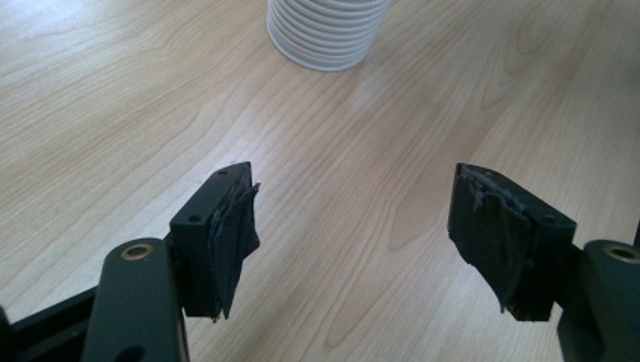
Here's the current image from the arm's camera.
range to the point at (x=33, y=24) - 0.182 meters
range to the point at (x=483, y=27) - 0.262 meters
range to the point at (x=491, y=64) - 0.247 meters
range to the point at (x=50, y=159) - 0.156 meters
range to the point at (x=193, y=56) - 0.195 meters
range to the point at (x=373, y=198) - 0.184 meters
